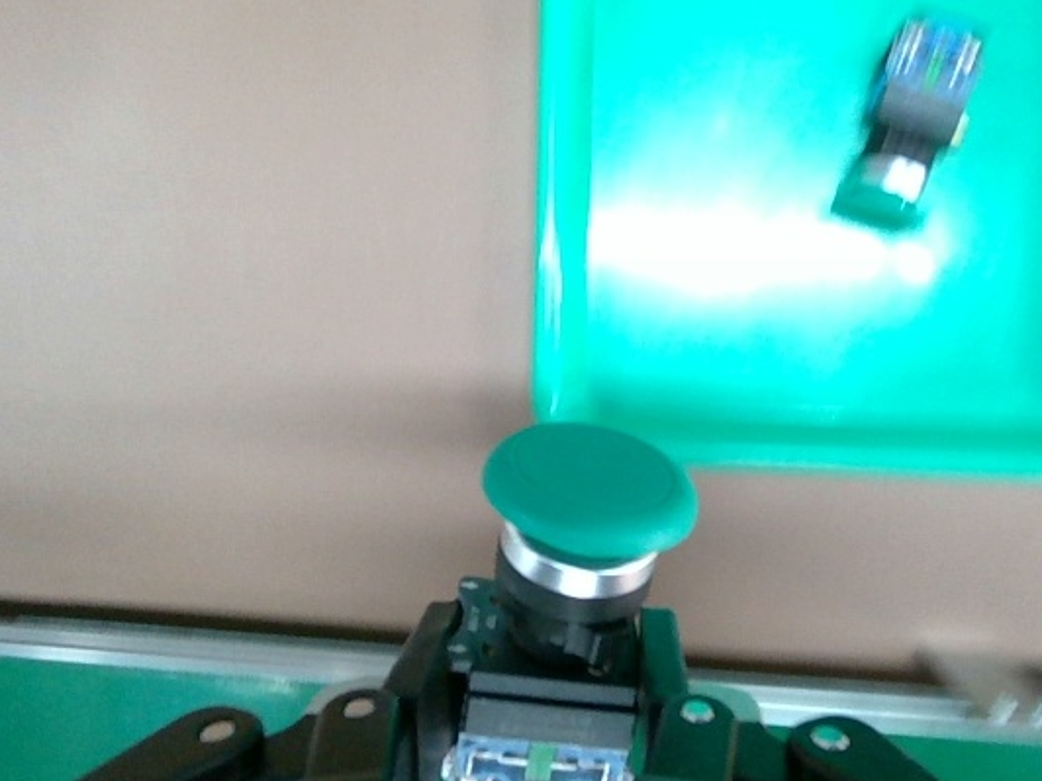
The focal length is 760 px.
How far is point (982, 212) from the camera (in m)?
0.325
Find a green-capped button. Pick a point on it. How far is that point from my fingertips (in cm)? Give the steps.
Where the fingertips would meet: at (554, 652), depth ~ 16.4 cm
Green-capped button: at (584, 490), depth ~ 13.5 cm
Ahead = object depth - fingertip depth = 13.5 - 16.4 = -2.9 cm
Right of the fingertips ~ 0.7 cm
Down from the fingertips ~ -4.0 cm
Straight-line distance = sqrt(ahead**2 + right**2 + down**2) = sqrt((-2.9)**2 + 0.7**2 + (-4.0)**2) = 5.0 cm
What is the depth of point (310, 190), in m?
0.345
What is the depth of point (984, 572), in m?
0.337
